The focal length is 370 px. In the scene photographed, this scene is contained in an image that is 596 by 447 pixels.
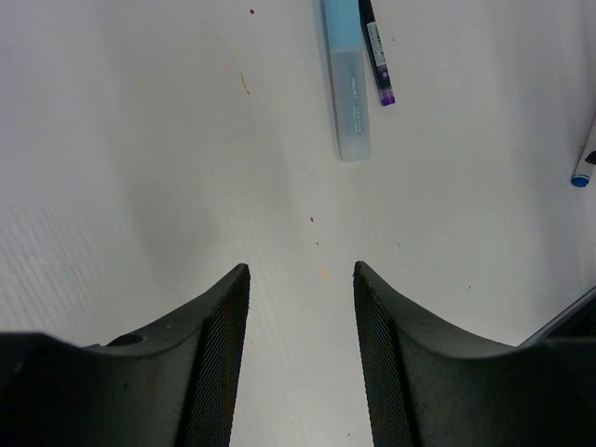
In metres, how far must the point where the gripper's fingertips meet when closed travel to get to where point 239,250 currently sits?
0.092

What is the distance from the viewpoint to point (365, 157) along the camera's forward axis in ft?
0.860

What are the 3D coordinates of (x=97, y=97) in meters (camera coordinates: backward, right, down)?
(-0.190, -0.108, -0.067)

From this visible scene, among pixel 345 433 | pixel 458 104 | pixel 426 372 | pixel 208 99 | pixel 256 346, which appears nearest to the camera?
pixel 426 372

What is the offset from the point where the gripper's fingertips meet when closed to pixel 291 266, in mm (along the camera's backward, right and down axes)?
(-101, -6, 10)

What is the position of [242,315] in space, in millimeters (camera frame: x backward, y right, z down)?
(-132, -22, 33)

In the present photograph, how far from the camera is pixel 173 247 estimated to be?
0.213 m

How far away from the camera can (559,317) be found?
41.4 centimetres

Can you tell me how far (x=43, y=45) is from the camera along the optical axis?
17.8 centimetres

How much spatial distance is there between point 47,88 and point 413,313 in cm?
20.0

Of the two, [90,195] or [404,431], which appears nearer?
[404,431]

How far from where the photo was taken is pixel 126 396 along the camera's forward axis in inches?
2.02

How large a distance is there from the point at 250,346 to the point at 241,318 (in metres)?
0.123

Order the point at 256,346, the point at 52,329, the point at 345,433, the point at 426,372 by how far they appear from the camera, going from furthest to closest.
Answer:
the point at 345,433 > the point at 256,346 > the point at 52,329 > the point at 426,372

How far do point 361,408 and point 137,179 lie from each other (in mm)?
236

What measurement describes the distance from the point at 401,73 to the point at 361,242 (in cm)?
13.6

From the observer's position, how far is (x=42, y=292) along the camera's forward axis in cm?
18.5

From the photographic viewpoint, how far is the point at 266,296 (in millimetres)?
243

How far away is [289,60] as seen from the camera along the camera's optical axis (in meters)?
0.238

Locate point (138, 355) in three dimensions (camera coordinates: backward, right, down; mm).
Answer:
(-61, -28, 22)

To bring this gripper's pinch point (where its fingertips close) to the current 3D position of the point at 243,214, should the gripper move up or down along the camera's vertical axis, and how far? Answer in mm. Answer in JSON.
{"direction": "up", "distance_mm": 25}

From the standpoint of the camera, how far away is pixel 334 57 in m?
0.243

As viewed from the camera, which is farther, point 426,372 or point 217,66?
point 217,66

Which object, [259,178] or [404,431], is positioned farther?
[259,178]

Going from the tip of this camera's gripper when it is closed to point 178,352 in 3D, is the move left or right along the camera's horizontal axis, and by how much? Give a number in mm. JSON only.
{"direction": "left", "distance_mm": 22}

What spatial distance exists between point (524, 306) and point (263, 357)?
293mm

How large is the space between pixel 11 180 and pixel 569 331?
0.519m
